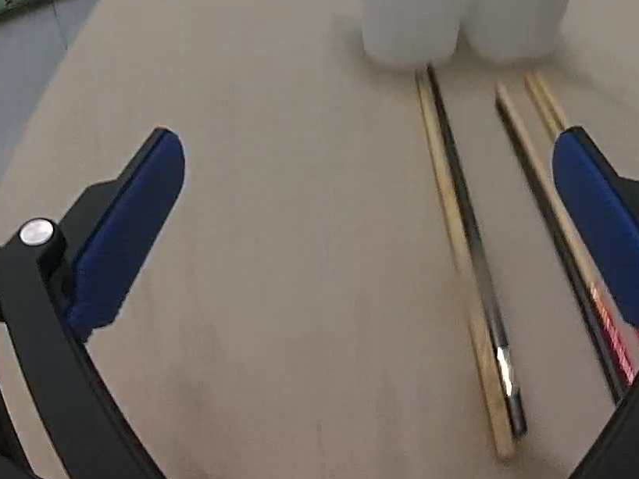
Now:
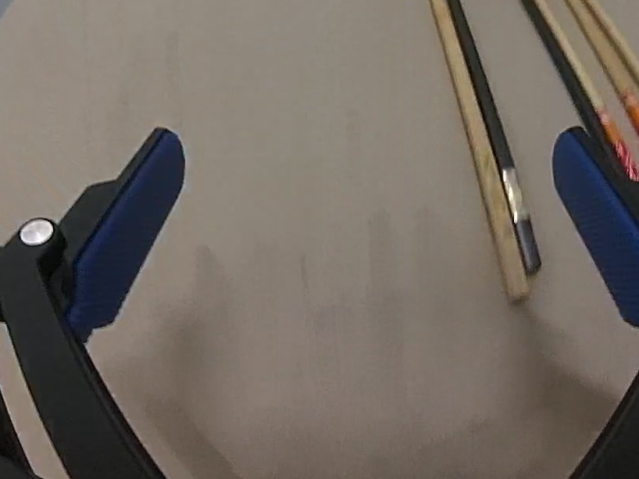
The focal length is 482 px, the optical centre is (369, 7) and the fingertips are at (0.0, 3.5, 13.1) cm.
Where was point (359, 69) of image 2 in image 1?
[368, 250]
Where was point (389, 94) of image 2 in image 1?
[395, 277]
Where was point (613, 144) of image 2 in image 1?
[601, 319]
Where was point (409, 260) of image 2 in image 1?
[412, 429]
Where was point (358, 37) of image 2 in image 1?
[366, 216]
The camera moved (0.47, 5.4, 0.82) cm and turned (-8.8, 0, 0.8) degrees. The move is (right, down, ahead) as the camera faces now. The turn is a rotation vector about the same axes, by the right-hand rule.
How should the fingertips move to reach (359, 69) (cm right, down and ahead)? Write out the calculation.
Match in image 1: (368, 250)
Lens distortion: too large to triangulate
Depth by eye ≈ 21.1 cm
Right of the camera = (x - centre x) × depth / focal length = (359 - 369) × 21.1 / 482 = -0.4 cm
Down from the camera = (y - centre y) × depth / focal length = (69 - 7) × 21.1 / 482 = 2.7 cm
From the fingertips = (right, down, depth) - fingertips = (-0.4, 2.7, 21.1) - (0.0, 3.5, 13.1) = (-0.4, -0.8, 8.0) cm
If I closed now, would that point be between the fingertips? no
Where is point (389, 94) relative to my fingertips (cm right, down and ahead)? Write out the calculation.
Match in image 1: (395, 277)
Lens distortion: too large to triangulate
Depth by eye ≈ 20.0 cm
Right of the camera = (x - centre x) × depth / focal length = (389 - 369) × 20.0 / 482 = 0.8 cm
Down from the camera = (y - centre y) × depth / focal length = (94 - 7) × 20.0 / 482 = 3.6 cm
From the fingertips = (right, down, depth) - fingertips = (0.8, 3.6, 20.0) - (0.0, 3.5, 13.1) = (0.8, 0.1, 6.9) cm
If I closed now, would that point be between the fingertips? no
